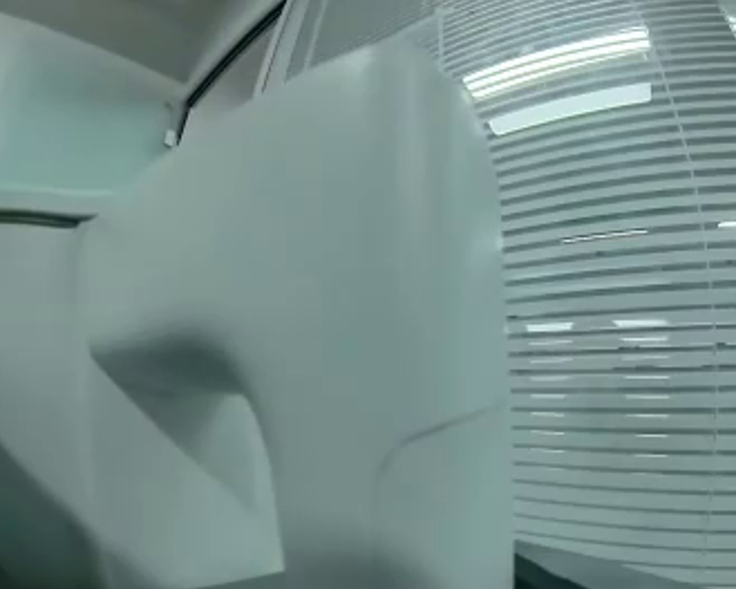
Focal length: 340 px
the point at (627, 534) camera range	250 mm
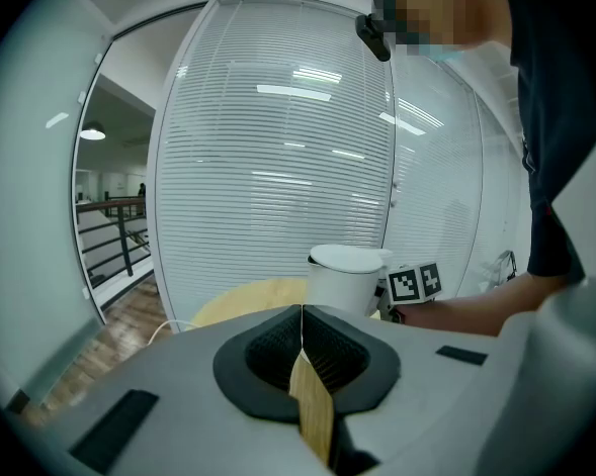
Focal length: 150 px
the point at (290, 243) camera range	675 mm
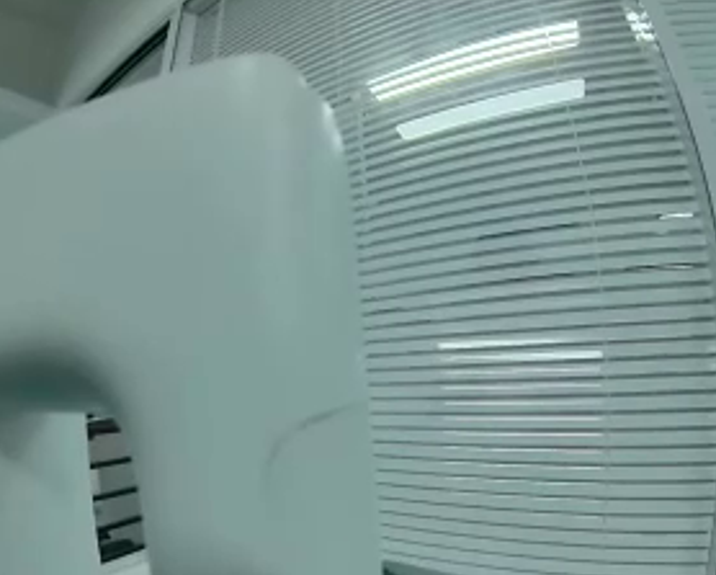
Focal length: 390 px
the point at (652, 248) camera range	479 mm
